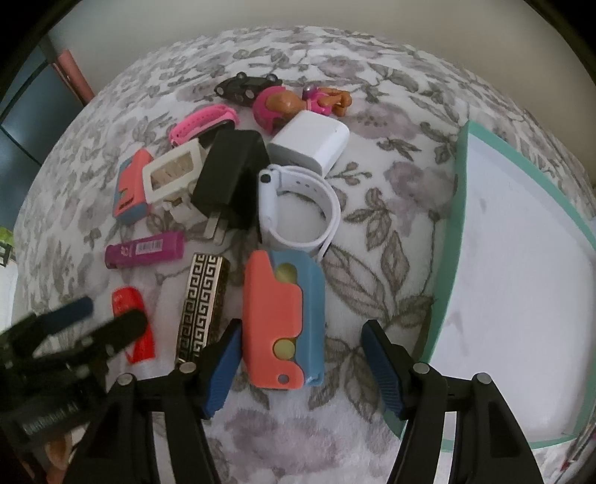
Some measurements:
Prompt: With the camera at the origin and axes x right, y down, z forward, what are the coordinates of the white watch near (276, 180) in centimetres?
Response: -1.5, -4.5, 12.1

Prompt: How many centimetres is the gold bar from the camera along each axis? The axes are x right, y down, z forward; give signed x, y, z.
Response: -5.4, 0.9, 12.2

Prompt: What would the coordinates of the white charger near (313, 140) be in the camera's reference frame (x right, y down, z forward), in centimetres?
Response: 0.7, -7.8, 13.2

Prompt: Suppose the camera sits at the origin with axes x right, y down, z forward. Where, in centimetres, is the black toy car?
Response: -5.7, -16.0, 16.3

